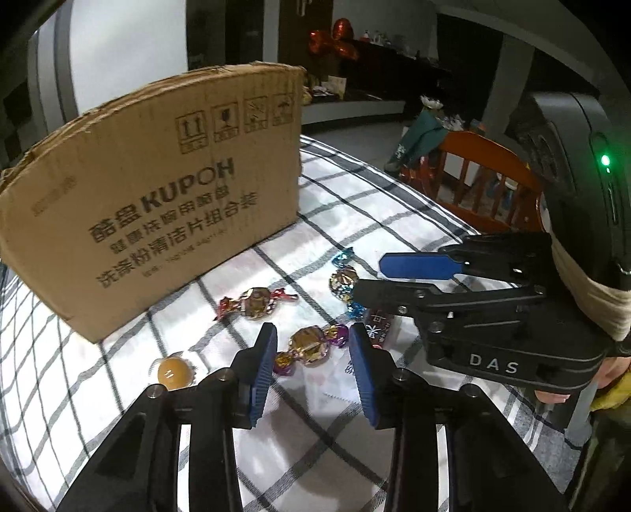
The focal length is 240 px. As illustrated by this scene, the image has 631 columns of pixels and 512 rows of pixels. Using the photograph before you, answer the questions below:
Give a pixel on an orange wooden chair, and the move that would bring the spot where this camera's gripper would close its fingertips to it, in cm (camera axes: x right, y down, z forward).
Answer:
(485, 173), offset (38.7, -24.7, 28.1)

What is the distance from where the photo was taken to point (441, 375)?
0.15 m

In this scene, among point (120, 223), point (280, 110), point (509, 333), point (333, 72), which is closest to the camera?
point (509, 333)

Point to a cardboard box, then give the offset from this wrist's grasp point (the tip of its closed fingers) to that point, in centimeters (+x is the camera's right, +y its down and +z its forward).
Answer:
[157,189], offset (-9.1, -8.1, -1.4)

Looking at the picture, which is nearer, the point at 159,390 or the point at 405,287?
the point at 159,390

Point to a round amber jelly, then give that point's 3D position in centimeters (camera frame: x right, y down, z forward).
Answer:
[173, 372], at (-9.2, 6.9, 13.0)

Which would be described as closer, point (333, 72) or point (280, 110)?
point (280, 110)

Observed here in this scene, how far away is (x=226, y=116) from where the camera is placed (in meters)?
0.12

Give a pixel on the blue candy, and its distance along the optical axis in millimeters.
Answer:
(343, 279), 184 millimeters

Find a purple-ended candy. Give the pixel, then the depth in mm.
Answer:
[310, 347], 146 mm

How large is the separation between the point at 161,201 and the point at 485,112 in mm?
4603

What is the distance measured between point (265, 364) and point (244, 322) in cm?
8.1

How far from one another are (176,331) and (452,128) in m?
2.19

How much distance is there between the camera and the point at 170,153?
108 mm

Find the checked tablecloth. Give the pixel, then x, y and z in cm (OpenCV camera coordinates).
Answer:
(315, 440), at (0.2, 10.6, 12.2)

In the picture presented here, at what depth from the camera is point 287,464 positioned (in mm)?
110

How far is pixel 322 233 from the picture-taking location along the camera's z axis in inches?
9.26

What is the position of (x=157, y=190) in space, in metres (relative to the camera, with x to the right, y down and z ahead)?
(-0.092, -0.046, 0.117)

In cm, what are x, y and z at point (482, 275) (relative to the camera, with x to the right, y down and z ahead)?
(11.0, 0.5, 13.0)

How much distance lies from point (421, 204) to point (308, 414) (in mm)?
269

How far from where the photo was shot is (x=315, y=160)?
1.096 ft

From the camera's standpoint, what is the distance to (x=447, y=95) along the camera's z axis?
2.78 metres

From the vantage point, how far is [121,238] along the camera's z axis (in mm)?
115
